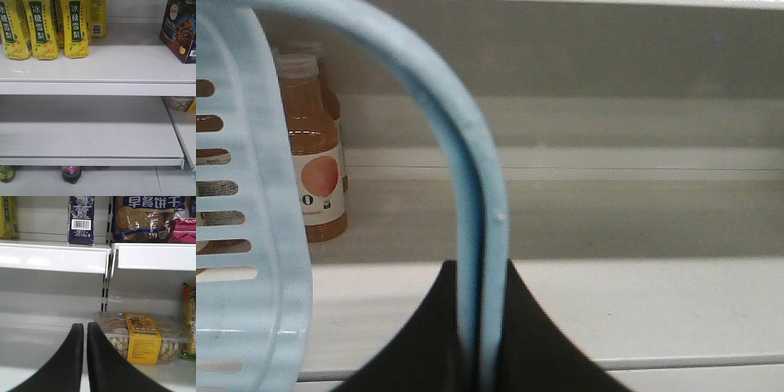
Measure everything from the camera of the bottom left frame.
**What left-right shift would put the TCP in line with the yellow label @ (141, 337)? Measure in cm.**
13.6 to the right

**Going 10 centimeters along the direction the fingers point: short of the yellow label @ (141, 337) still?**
yes

